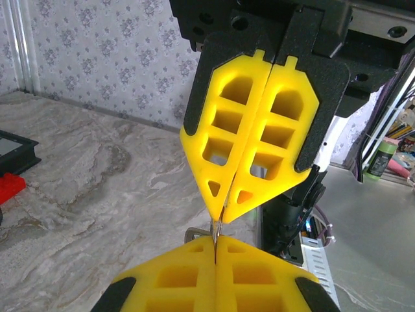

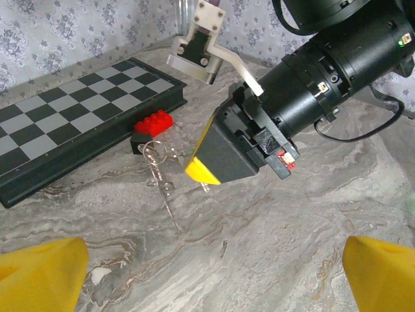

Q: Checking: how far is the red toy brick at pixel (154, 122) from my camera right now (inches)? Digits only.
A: 17.8
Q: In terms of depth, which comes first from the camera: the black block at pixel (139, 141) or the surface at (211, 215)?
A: surface at (211, 215)
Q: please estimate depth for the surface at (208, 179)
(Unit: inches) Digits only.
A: 9.0
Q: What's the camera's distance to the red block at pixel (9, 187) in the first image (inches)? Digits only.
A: 16.0
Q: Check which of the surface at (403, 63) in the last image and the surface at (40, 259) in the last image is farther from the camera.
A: surface at (403, 63) in the last image
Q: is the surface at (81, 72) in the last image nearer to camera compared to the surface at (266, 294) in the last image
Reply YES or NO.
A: NO.
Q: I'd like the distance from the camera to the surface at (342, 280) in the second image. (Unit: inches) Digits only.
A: 11.6
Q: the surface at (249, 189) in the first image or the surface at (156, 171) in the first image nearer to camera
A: surface at (249, 189) in the first image
